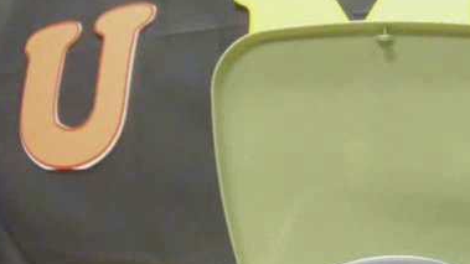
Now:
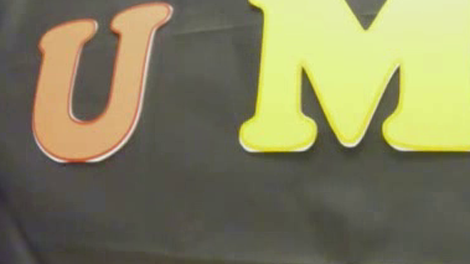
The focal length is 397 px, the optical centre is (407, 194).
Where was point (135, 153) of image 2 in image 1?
[122, 159]
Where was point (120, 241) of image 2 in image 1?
[111, 249]
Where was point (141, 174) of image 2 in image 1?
[129, 181]
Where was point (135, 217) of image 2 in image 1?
[125, 226]
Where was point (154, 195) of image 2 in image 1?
[143, 203]
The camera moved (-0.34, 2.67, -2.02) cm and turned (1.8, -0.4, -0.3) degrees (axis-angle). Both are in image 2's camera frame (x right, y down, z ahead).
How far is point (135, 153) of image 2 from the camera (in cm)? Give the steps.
In image 1: (122, 159)
Lens distortion: too large to triangulate
Depth ≈ 49.7 cm
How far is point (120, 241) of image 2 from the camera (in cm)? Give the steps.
In image 1: (111, 249)
Lens distortion: too large to triangulate
Depth ≈ 51.1 cm
